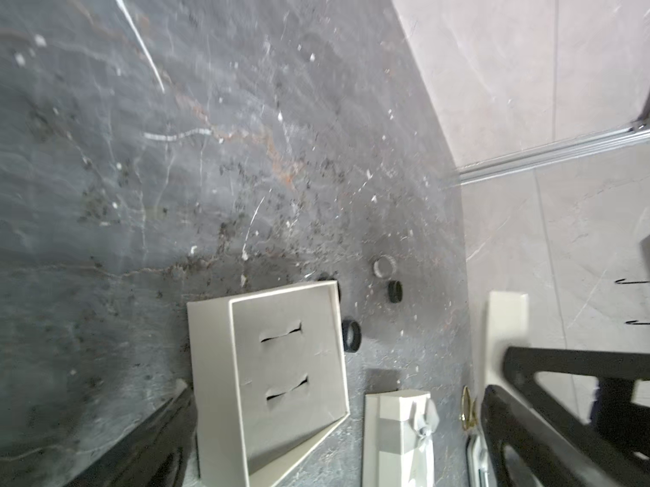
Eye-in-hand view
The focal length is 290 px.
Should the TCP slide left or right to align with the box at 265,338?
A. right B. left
B
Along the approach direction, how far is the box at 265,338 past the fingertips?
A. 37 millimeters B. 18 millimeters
A
